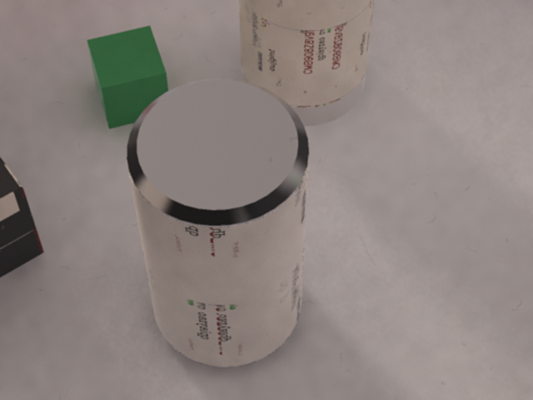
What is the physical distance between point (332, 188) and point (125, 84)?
4.37 inches

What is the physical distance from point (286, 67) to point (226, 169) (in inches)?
5.53

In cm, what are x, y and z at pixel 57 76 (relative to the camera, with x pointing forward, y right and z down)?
(57.7, -10.7, -6.4)

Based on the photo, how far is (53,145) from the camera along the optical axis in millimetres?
553

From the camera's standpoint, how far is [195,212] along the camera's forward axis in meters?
0.387

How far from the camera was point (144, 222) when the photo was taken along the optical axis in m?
0.413

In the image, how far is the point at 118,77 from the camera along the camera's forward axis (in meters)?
0.535

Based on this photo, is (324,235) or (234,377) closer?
(234,377)

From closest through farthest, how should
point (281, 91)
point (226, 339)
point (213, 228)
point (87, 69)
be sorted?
point (213, 228), point (226, 339), point (281, 91), point (87, 69)

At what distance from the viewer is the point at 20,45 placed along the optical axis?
23.19 inches

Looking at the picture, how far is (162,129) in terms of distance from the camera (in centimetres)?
40.5

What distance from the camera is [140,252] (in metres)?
0.519

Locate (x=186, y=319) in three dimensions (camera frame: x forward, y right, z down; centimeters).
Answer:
(45.3, -3.2, 4.8)

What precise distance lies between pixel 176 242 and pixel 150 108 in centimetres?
5.1

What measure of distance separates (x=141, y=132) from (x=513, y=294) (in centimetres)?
19.8

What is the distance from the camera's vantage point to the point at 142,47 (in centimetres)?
54.6

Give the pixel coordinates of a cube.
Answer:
(127,73)

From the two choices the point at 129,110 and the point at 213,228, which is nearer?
the point at 213,228
